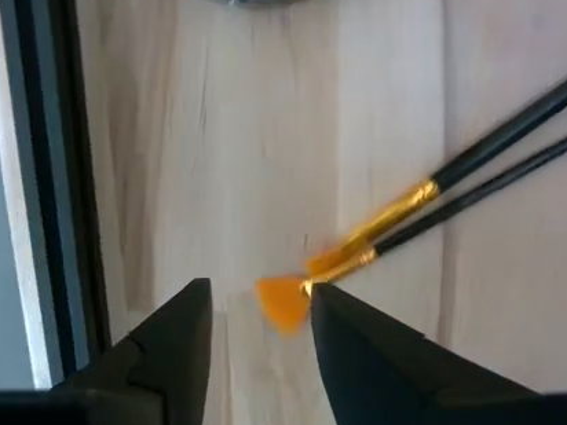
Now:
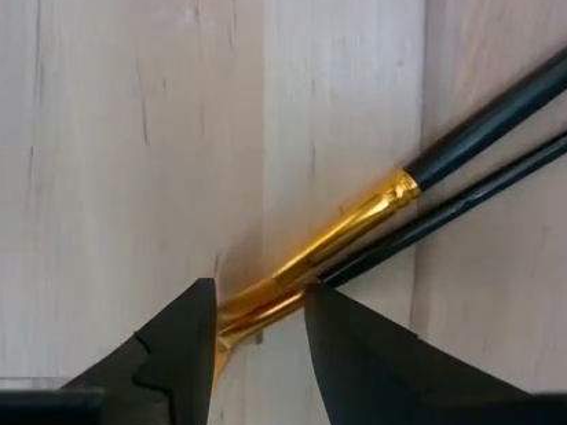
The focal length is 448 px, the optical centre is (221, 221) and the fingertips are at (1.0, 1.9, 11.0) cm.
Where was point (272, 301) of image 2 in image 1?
[341, 262]
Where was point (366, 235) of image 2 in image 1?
[405, 220]
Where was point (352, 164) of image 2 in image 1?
[398, 174]
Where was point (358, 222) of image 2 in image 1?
[398, 212]
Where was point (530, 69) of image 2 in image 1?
[521, 110]
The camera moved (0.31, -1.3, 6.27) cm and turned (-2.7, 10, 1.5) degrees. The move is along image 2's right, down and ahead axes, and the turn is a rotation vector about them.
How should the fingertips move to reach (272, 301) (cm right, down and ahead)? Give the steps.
Match in image 1: (341, 262)
Lens distortion: small
Without the rotation = (341, 262) rotated by (2.7, -10, -1.5) degrees = (261, 238)
Shift in y = 238 - 301 = -63 px
Pixels from centre = 238 - 221 = 17 px
Depth = (focal length * move down - pixels from centre * move ahead) / shift = (448 * (-1.3) - 17 * 6.27) / (-63) = (-582.4 - 106.59) / (-63) = -688.99 / (-63) = 10.9 cm
Right of the camera = (x - centre x) * depth / focal length = (272 - 221) * 10.9 / 448 = 1.2 cm
Down from the camera = (y - centre y) * depth / focal length = (301 - 221) * 10.9 / 448 = 1.9 cm
Offset = (right, down, depth) - fingertips = (1.2, 1.9, 10.9) - (1.0, 1.9, 11.0) = (0.2, 0.0, -0.1) cm
Would the fingertips close on that exact spot? yes
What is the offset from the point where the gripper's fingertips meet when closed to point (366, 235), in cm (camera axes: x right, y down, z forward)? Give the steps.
Match in image 1: (405, 220)
Lens distortion: small
Without the rotation = (405, 220) rotated by (2.7, -10, -1.5) degrees = (319, 196)
Shift in x = 319 - 366 = -47 px
Pixels from centre = 319 - 221 = 98 px
Depth = (focal length * move right - pixels from centre * move ahead) / shift = (448 * 0.31 - 98 * 6.27) / (-47) = (138.88 - 614.46) / (-47) = -475.58 / (-47) = 10.1 cm
Right of the camera = (x - centre x) * depth / focal length = (366 - 221) * 10.1 / 448 = 3.3 cm
Down from the camera = (y - centre y) * depth / focal length = (235 - 221) * 10.1 / 448 = 0.3 cm
Offset = (right, down, depth) - fingertips = (3.3, 0.3, 10.1) - (1.0, 1.9, 11.0) = (2.3, -1.6, -0.9) cm
Would the fingertips close on that exact spot? maybe
